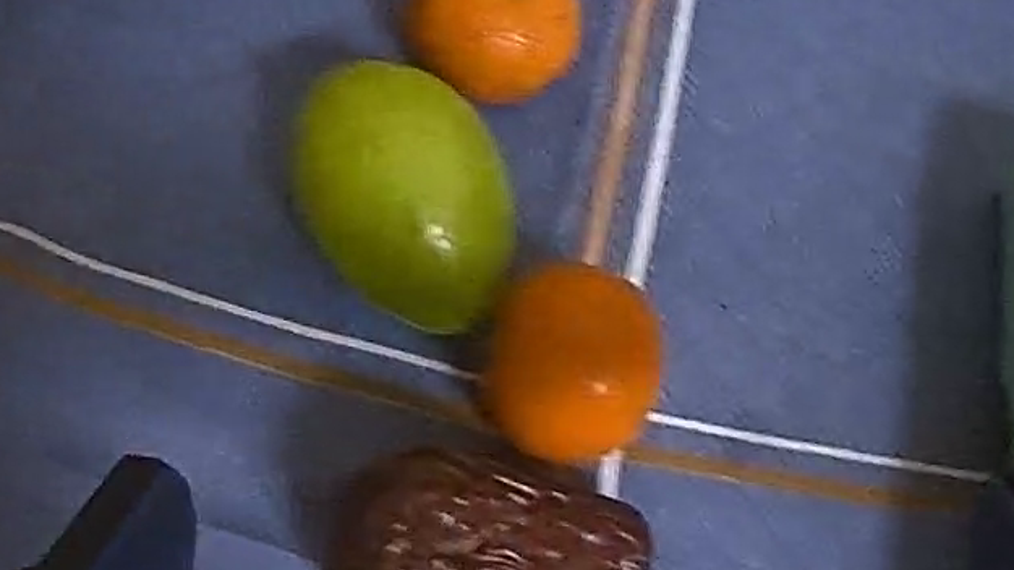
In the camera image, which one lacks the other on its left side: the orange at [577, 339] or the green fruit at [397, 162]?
The green fruit.
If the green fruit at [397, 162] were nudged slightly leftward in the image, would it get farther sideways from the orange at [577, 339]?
Yes.
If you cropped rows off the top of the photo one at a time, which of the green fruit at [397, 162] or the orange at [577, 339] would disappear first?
The green fruit.
